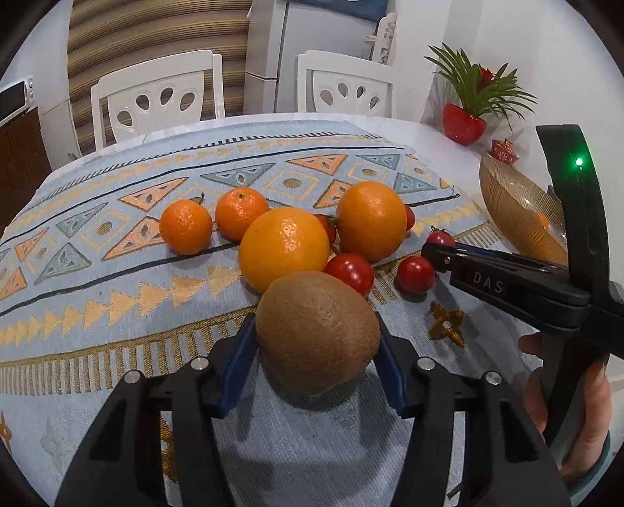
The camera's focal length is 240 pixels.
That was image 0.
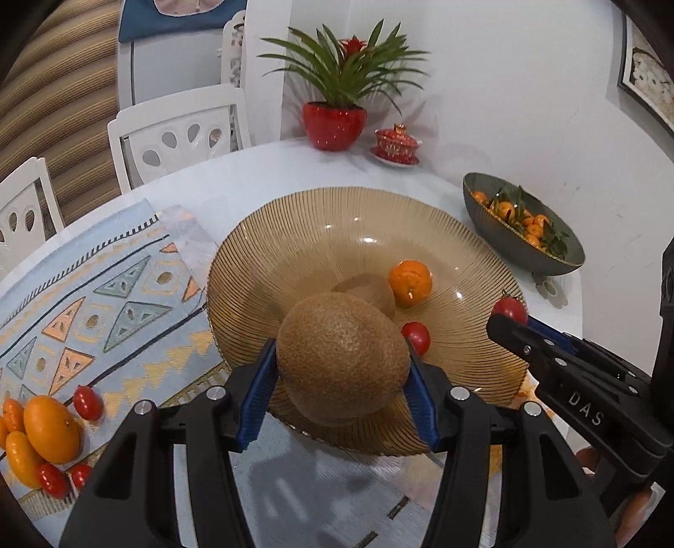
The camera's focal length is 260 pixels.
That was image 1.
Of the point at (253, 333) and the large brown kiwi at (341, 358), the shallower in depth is the large brown kiwi at (341, 358).
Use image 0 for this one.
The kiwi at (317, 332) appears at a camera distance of 8.4 cm.
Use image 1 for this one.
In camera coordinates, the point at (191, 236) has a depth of 28.3 cm.
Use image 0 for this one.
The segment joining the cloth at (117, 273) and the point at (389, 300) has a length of 21.0 cm.
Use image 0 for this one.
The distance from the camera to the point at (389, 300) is 16.6 cm.
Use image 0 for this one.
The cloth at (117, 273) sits 14.3 cm from the camera.
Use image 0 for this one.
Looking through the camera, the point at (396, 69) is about 65.7 cm away.
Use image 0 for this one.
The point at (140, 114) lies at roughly 41.3 cm from the camera.
